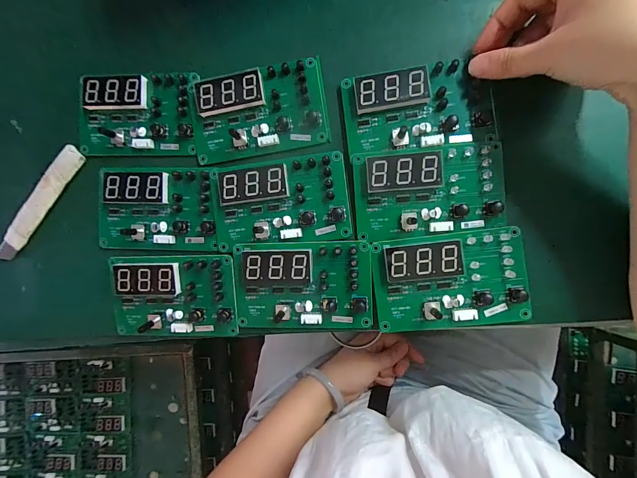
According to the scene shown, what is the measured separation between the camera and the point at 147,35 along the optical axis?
0.312 m

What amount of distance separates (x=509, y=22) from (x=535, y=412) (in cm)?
45.9

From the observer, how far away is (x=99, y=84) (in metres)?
0.298

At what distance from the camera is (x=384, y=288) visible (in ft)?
0.884

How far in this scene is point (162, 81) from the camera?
29.7 centimetres

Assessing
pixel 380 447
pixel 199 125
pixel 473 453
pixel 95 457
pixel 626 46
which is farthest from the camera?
pixel 95 457

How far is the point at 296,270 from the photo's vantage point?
270mm

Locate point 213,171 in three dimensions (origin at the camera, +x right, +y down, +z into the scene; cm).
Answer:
(-9.5, -6.1, 28.8)

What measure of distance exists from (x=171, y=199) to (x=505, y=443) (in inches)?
13.38

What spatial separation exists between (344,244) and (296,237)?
0.043 m

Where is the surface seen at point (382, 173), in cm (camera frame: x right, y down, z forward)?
(5.3, -5.4, 26.2)

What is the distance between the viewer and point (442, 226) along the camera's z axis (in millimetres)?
262

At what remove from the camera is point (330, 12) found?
11.20 inches

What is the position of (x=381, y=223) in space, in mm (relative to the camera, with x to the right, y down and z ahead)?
(54, -13, 272)

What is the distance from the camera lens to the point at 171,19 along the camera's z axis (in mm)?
315

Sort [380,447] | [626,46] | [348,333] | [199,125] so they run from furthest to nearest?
[348,333], [199,125], [380,447], [626,46]

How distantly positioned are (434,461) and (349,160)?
0.256 m

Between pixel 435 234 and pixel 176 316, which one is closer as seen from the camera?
pixel 435 234

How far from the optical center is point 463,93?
0.265 m

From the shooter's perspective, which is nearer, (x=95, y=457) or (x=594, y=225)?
(x=594, y=225)

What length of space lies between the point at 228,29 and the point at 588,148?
1.104 feet

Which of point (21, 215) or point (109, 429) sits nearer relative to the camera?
point (21, 215)

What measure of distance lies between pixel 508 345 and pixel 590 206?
0.744 feet
